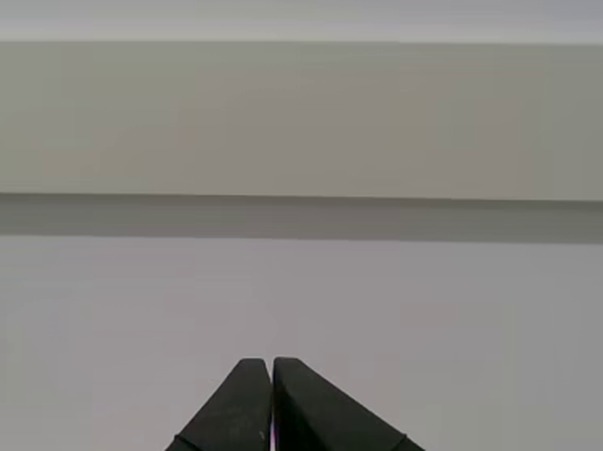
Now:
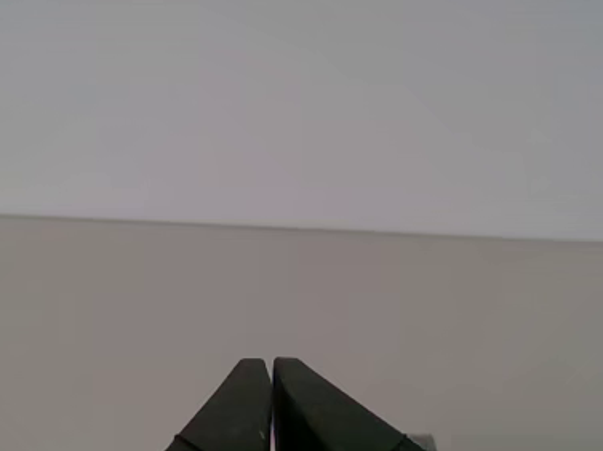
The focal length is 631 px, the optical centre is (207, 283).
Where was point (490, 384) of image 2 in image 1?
out of view
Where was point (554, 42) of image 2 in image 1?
[543, 285]
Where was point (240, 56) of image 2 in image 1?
[261, 310]
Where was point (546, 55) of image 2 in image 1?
[539, 296]
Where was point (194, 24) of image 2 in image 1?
[218, 285]
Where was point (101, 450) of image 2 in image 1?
out of view
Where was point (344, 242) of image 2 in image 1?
out of view
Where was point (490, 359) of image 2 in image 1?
out of view
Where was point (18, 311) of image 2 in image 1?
out of view
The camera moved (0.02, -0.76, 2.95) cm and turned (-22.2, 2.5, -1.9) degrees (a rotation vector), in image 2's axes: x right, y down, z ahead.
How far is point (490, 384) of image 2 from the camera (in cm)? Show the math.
Match in image 1: out of view, so can't triangulate
Depth by eye ≈ 50.1 cm
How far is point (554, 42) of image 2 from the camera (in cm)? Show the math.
Match in image 1: (543, 285)
Lens distortion: small
Without the rotation = (543, 285) rotated by (22.2, -2.5, 1.9) degrees = (535, 43)
Parallax in x = 535 − 554 = -19 px
Pixels from centre = 535 − 207 = 328 px
Depth = (focal length × move right − pixels from centre × move ahead) ÷ parallax = (631 × 0.02 − 328 × 2.95) ÷ (-19) = (12.62 − 967.6) ÷ (-19) = -954.98 ÷ (-19) = 50.3 cm
